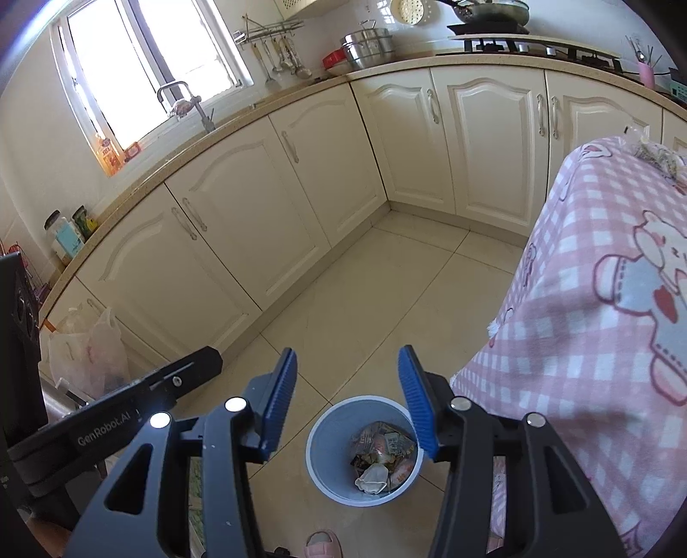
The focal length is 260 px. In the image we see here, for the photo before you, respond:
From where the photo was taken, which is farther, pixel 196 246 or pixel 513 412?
pixel 196 246

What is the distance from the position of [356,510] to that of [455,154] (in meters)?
1.267

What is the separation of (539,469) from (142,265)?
37.95 inches

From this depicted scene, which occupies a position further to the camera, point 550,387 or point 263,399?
point 550,387

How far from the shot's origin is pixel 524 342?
0.144 metres

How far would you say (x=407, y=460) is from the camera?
57.8cm

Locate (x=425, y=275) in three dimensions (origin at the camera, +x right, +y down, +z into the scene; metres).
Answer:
(0.321, -0.048, 1.050)

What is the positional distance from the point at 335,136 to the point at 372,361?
2.983 feet

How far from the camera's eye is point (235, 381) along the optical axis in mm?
996

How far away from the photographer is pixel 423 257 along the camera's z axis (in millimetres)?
1119

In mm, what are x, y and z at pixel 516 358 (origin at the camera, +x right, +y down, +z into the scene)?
(120, 50, 155)

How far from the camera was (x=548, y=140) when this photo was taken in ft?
1.822

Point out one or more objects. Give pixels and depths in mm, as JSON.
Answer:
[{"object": "blue bin", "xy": [320, 468], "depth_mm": 488}]

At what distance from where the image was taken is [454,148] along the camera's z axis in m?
0.863

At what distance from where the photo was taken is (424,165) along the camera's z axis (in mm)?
1038

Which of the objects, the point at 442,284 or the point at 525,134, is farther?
the point at 442,284

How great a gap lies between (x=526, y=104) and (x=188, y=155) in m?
1.066

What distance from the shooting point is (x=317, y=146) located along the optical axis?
0.963 metres
